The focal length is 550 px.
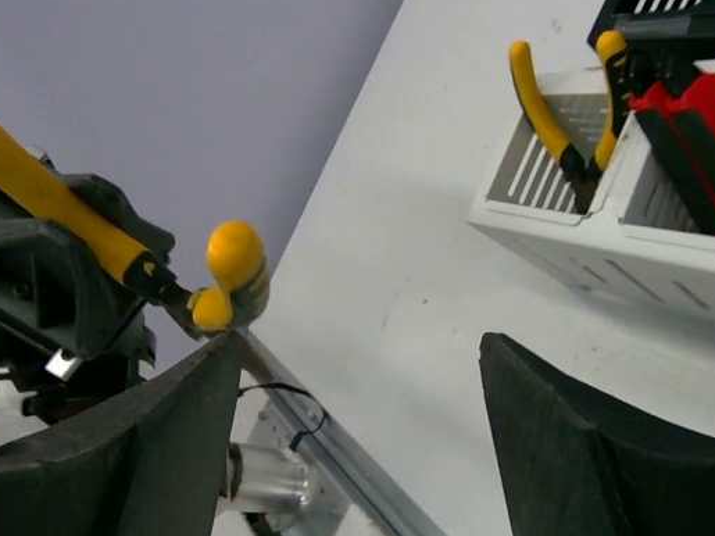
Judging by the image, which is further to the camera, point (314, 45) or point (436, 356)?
point (314, 45)

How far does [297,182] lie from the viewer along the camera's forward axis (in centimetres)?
79.4

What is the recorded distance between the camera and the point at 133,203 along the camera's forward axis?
0.698 meters

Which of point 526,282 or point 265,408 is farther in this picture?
point 265,408

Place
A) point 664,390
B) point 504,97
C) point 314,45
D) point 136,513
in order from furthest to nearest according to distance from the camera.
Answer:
point 314,45 → point 504,97 → point 664,390 → point 136,513

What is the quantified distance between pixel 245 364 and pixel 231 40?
0.425 metres

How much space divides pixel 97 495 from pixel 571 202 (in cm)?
35.5

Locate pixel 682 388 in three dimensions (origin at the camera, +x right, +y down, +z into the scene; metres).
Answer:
(0.205, 0.076, 0.340)

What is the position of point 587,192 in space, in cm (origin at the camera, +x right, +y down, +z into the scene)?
(14.6, -4.8, 34.3)

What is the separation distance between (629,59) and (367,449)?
1.327 feet

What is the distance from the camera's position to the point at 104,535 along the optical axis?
0.074 meters

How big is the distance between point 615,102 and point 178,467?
282 millimetres

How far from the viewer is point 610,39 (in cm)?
27.1

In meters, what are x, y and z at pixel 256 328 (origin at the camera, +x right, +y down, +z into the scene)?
(-0.141, 0.084, 0.766)

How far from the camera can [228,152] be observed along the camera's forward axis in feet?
2.417

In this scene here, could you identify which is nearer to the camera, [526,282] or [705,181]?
[705,181]

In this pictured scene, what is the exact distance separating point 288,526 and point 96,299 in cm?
43.8

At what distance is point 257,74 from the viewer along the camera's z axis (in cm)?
72.6

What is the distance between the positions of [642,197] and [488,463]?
246mm

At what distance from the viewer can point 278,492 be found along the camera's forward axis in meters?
0.548

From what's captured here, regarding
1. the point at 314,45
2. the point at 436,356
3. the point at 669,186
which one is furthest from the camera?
the point at 314,45

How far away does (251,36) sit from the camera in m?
0.711

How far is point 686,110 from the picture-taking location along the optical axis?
24.2cm
